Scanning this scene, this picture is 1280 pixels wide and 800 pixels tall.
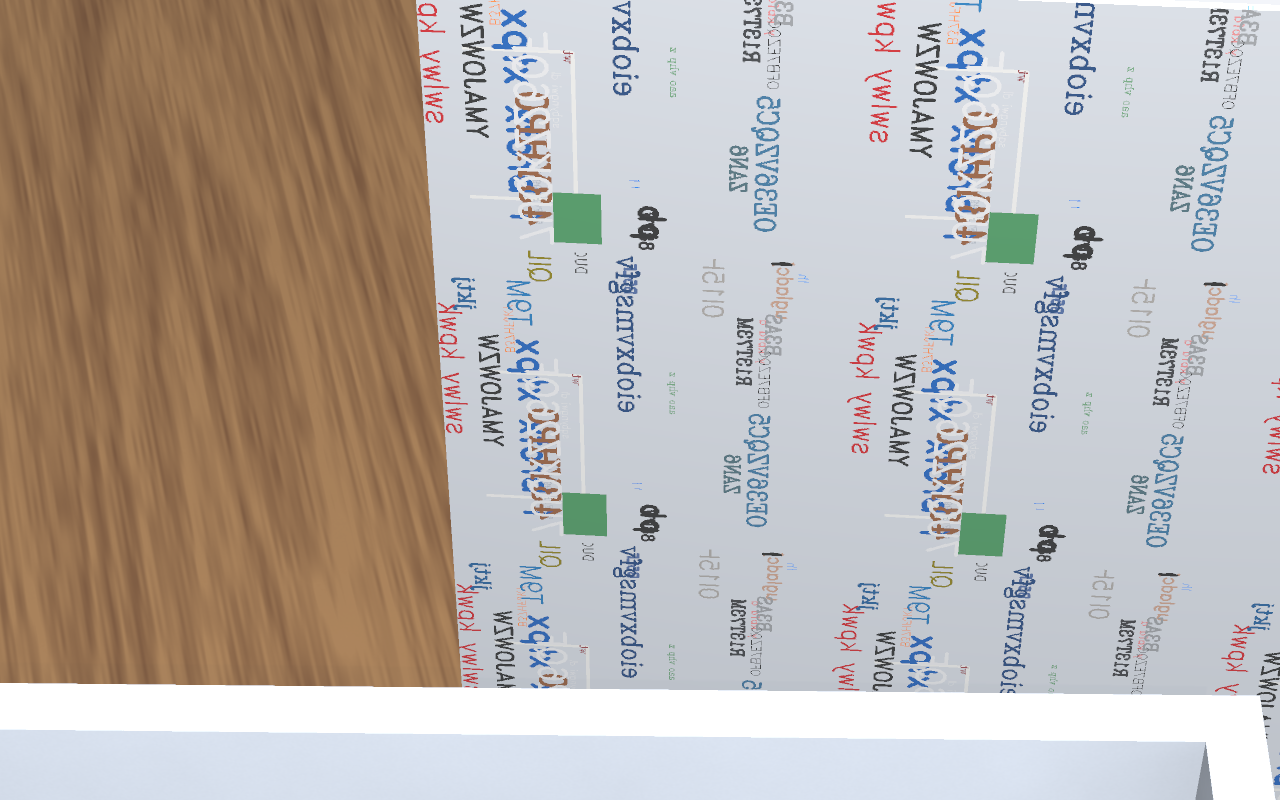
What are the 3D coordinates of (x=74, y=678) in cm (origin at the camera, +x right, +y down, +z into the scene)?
(-15.4, 7.6, 90.0)

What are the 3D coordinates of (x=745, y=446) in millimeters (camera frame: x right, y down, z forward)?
(23, 10, 709)

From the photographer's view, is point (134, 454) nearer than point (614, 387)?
No

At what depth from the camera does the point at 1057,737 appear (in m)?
0.666

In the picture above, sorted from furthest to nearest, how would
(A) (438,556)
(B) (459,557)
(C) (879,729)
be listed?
1. (A) (438,556)
2. (B) (459,557)
3. (C) (879,729)

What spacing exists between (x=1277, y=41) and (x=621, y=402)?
16.3cm

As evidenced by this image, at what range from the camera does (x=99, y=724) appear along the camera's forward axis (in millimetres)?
670

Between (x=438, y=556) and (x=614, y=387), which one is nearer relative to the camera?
(x=614, y=387)

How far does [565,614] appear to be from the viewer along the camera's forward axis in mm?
752

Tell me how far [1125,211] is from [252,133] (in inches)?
18.36

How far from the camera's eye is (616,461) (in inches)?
28.17

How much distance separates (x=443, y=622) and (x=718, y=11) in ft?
1.067

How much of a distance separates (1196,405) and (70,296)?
432 millimetres

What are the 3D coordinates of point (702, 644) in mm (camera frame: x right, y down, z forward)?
(14, 56, 756)

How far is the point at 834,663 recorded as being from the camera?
0.757m

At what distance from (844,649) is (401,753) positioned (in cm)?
12.6

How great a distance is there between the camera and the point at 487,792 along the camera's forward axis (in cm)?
68.0

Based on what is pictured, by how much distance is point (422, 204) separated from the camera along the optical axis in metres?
1.038

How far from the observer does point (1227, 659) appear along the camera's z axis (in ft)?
2.448

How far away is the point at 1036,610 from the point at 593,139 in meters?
0.164

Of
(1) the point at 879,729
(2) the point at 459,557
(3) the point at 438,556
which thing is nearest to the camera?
(1) the point at 879,729

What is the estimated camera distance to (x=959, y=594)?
0.737m

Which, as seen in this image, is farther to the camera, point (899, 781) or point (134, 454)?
point (134, 454)
